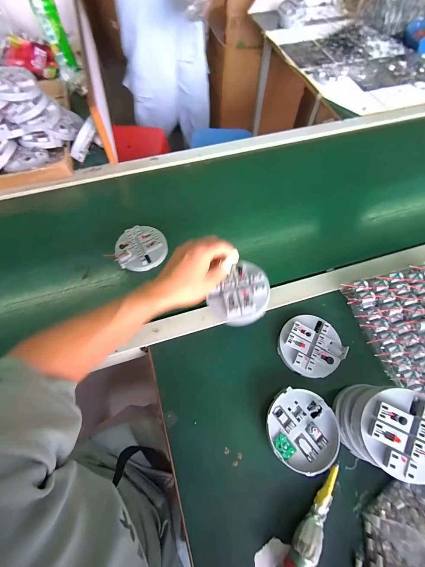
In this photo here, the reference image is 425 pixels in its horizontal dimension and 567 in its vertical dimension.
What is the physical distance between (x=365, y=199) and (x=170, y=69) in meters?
1.005

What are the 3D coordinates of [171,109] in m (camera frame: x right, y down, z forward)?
(-0.201, -0.849, 1.248)

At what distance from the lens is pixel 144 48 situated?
1023mm

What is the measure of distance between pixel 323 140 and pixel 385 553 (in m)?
0.853

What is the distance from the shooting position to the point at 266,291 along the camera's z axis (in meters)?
0.406

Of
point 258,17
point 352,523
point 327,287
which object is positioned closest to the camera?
point 352,523

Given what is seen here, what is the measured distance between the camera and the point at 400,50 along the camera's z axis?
930mm

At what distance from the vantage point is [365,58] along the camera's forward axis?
0.909m

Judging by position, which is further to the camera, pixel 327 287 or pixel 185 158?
pixel 185 158

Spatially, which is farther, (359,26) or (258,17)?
(258,17)

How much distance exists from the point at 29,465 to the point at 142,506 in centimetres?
35.7

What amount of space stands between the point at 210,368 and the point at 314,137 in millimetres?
688

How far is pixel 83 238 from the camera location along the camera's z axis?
3.943 feet

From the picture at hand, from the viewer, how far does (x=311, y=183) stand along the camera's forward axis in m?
0.780

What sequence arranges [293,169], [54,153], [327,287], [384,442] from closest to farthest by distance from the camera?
1. [384,442]
2. [327,287]
3. [54,153]
4. [293,169]

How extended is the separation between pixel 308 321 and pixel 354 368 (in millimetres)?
113

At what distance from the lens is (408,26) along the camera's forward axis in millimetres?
926

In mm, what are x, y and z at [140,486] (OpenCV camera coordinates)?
(-124, 350, 442)

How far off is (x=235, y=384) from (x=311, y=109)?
1.664 m

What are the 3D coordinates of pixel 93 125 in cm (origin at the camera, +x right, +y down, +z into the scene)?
(-27.0, -36.0, 58.2)

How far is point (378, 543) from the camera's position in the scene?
329 mm

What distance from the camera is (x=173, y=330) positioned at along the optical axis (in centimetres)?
45.9

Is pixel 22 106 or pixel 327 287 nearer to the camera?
pixel 327 287
